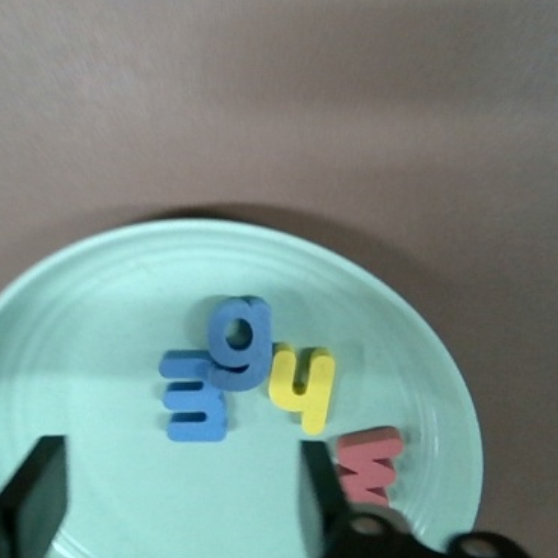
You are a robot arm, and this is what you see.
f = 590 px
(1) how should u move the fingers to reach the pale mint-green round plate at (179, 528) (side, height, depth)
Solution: 0.3 inches left, 2.4 inches down and 3.3 inches forward
